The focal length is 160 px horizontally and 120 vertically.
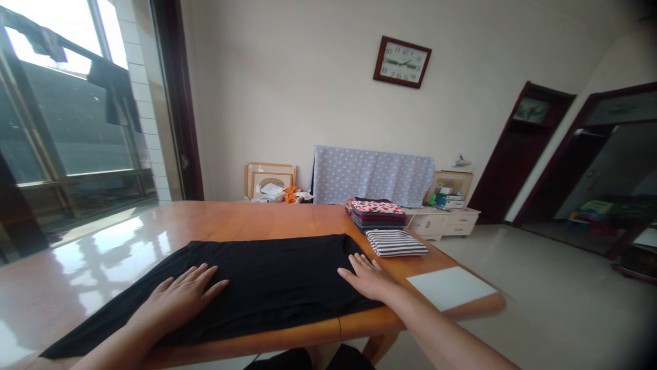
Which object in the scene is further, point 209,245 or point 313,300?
point 209,245

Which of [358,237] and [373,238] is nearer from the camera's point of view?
[373,238]

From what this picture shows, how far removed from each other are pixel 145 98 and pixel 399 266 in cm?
193.3

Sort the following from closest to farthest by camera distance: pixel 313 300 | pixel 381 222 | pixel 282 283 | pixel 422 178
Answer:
pixel 313 300, pixel 282 283, pixel 381 222, pixel 422 178

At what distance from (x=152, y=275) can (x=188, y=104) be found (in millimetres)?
1432

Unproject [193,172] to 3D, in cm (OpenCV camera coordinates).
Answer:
(-114.3, -19.1, 137.3)

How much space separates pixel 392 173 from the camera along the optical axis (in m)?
1.731

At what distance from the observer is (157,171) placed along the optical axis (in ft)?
4.490

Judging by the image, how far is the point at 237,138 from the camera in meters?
1.665

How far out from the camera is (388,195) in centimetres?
181.9

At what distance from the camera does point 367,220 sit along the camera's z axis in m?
0.669

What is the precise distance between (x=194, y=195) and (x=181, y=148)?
20.46 inches

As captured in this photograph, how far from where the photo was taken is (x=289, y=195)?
1.544m

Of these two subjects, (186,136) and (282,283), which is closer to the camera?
(282,283)

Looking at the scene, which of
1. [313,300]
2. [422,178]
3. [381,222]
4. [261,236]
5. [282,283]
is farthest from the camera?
[422,178]

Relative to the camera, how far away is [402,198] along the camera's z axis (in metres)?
1.876

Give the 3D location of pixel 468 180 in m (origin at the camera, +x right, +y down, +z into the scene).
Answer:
(2.025, -0.175, 2.395)

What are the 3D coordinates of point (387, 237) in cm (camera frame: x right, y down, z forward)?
(21.1, 22.9, 59.5)

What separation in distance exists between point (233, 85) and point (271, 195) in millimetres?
1297

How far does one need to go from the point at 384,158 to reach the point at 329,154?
0.570m

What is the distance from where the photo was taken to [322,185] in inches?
61.80

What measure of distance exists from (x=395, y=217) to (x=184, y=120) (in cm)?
164.0

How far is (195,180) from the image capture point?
4.604ft
